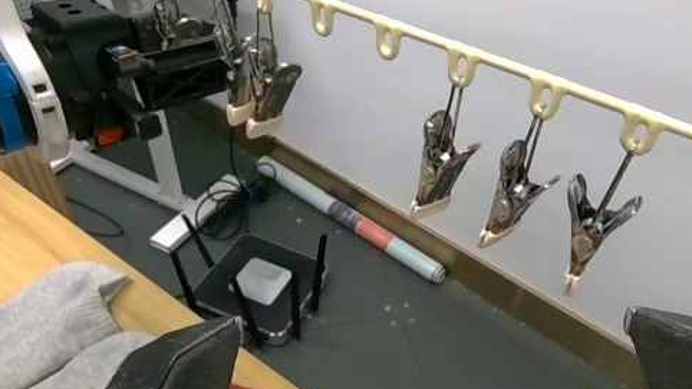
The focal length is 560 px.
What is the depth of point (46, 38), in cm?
24.0
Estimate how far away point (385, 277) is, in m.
1.254
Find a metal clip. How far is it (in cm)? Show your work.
Pixel: (593, 223)
Edges: (567, 196), (610, 232)
Apparent size = √((610 - 567)² + (232 - 196)²) = 56 px
True size ≈ 2.1 cm
Distance from the camera = focal length × true size / apparent size = 560 × 2.1 / 56 = 21.0 cm
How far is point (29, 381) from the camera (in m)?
0.367
